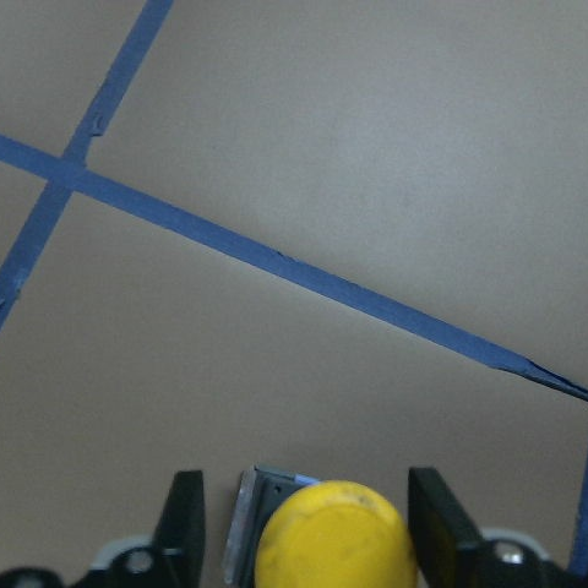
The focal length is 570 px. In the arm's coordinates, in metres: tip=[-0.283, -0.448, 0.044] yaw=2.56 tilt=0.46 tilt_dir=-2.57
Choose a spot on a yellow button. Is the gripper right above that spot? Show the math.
Yellow button: at (339, 533)
Where the gripper would land: (304, 499)
Error right in the image ≈ -0.001 m
Error up in the image ≈ -0.006 m
Image right, in the arm's axes = (cos(yaw), sin(yaw)) = (cos(2.56), sin(2.56)) = (-0.836, 0.549)
Image up, in the arm's axes = (-sin(yaw), cos(yaw)) = (-0.549, -0.836)
Move = error right × image right + error up × image up = -0.001 × (-0.836, 0.549) + (-0.006) × (-0.549, -0.836) = (0.004, 0.004) m
Target = tip + move = (-0.283, -0.448) + (0.004, 0.004) = (-0.279, -0.444) m
Length of the move = √(0.004² + 0.004²) = 0.006 m
Lined up (within 0.02 m)? 0.006 < 0.02, so yes
